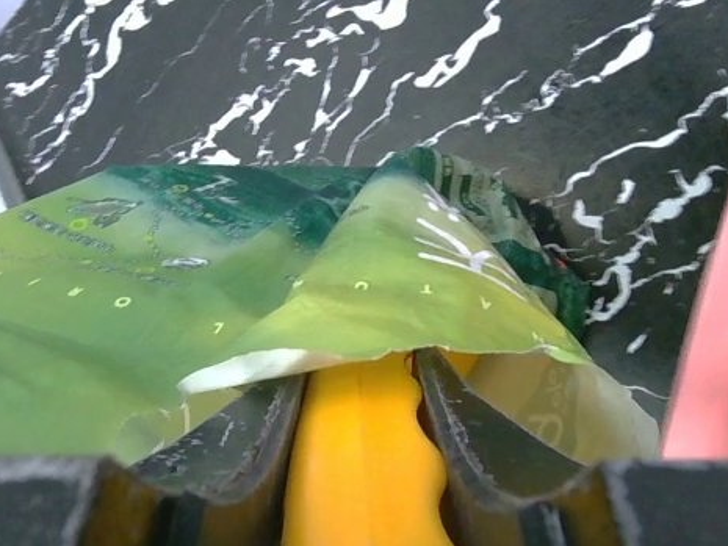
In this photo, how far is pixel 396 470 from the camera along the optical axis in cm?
8.6

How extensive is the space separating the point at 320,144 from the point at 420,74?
70 millimetres

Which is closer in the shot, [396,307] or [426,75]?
[396,307]

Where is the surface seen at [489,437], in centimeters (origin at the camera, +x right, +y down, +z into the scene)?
(1.8, 2.4, 8.8)

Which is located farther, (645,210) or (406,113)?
(406,113)

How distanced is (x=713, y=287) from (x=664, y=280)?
0.084 metres

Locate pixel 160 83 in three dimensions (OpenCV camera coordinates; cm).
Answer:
(-13.8, -12.8, 41.7)

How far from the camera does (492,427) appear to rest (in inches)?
3.58

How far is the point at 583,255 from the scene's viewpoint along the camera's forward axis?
11.25 inches

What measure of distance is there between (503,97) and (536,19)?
41mm

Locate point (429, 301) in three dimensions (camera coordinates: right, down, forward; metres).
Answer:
(0.013, 0.006, 0.125)

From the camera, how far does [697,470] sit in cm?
3.5

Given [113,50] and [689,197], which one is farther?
[113,50]

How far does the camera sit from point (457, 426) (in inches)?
3.63

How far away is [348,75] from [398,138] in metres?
0.051

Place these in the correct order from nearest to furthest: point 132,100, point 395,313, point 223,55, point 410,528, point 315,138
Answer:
point 410,528, point 395,313, point 315,138, point 223,55, point 132,100

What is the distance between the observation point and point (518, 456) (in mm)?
79

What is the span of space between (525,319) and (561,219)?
6.84 inches

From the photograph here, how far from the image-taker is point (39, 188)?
1.545 feet

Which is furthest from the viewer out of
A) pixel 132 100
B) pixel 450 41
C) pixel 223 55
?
pixel 132 100

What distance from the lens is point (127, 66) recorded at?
43.2 cm

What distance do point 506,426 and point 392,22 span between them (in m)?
0.295

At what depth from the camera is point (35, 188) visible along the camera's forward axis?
47.4cm
